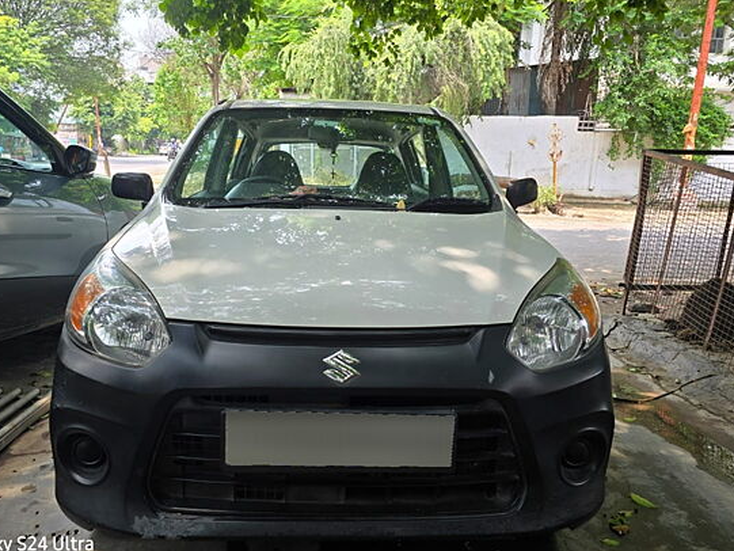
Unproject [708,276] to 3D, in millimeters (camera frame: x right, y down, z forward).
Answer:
(2777, 5, 5076)

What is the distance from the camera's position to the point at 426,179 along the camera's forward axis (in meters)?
3.01

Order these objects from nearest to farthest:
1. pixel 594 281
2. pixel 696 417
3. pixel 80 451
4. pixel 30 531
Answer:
pixel 80 451 < pixel 30 531 < pixel 696 417 < pixel 594 281

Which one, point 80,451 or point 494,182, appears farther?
point 494,182

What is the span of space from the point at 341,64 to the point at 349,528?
13.2m

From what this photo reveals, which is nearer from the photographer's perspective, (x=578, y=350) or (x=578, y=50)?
(x=578, y=350)

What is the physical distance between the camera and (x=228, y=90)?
26.4 meters

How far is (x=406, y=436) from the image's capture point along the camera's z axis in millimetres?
1608

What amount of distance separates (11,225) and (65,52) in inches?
798

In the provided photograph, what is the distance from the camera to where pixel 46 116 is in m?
21.0

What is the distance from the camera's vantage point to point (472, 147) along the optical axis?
3.02 m

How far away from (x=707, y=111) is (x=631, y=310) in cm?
1474

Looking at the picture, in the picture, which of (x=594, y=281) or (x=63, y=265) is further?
(x=594, y=281)

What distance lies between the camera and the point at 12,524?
2146 millimetres

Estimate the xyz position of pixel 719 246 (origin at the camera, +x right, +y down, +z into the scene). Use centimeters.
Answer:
(268, -22, 475)

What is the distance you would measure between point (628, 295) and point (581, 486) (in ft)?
12.5

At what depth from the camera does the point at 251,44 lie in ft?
53.2

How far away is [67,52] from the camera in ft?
66.5

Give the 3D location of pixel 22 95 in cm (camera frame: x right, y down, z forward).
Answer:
(-1090, -569, 1909)

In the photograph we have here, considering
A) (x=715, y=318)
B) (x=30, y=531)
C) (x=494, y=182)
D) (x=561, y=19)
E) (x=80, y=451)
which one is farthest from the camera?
(x=561, y=19)

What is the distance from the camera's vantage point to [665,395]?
3.63 m

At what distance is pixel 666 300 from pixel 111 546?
4621 millimetres

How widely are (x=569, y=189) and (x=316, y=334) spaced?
1731cm
